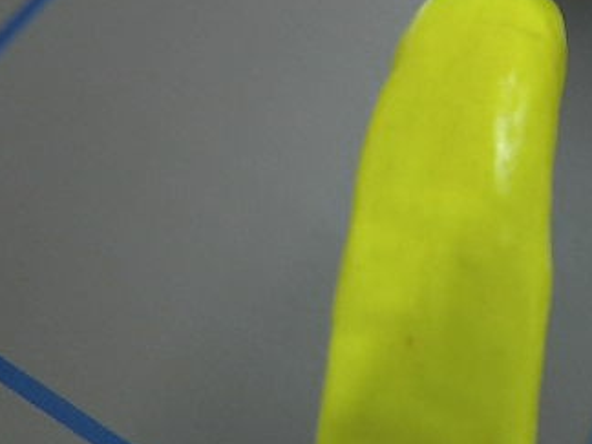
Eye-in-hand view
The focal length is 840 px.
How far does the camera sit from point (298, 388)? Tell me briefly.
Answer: In this image, the depth of point (298, 388) is roughly 44.9 centimeters.
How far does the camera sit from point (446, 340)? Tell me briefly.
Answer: In this image, the depth of point (446, 340) is roughly 12.7 centimeters.
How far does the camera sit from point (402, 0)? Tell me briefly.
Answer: In this image, the depth of point (402, 0) is roughly 53.9 centimeters.
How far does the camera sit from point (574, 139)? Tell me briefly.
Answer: In this image, the depth of point (574, 139) is roughly 51.1 centimeters.
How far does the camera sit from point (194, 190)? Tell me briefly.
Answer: In this image, the depth of point (194, 190) is roughly 48.3 centimeters.
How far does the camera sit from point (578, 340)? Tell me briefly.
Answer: In this image, the depth of point (578, 340) is roughly 46.8 centimeters.
